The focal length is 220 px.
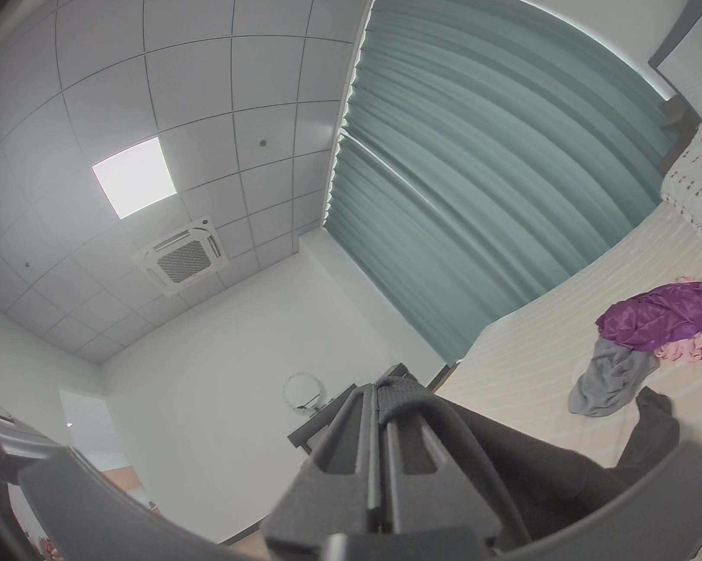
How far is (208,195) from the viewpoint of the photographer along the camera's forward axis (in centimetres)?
190.9

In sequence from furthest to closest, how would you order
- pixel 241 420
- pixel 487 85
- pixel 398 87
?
pixel 241 420 > pixel 398 87 > pixel 487 85

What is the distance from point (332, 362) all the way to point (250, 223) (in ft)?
6.769

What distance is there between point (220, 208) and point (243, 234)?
1.857 ft

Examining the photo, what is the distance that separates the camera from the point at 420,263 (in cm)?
232.5

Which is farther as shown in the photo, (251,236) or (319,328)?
(319,328)

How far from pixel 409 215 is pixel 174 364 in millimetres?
3547

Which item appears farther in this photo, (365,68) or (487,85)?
(365,68)

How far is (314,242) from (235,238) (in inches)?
47.68

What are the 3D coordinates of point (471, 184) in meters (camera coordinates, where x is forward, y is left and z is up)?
(1.457, -0.899, 0.731)

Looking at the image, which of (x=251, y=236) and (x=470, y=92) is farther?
(x=251, y=236)

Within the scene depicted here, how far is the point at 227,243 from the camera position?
2564 millimetres

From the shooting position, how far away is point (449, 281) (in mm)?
2108

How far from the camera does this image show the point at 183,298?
2664mm

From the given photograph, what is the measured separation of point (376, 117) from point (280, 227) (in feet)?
6.157

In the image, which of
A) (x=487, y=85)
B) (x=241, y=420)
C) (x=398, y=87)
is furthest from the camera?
(x=241, y=420)

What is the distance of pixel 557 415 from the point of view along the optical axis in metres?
0.398

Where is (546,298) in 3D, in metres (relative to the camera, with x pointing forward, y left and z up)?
(1.051, -1.169, -0.119)

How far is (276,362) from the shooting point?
2831 mm

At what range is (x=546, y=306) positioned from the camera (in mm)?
981

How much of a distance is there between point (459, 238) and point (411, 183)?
0.668 metres

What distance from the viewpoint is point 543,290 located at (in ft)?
4.409

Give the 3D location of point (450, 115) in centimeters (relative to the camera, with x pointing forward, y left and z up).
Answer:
(129.2, -70.7, 121.4)
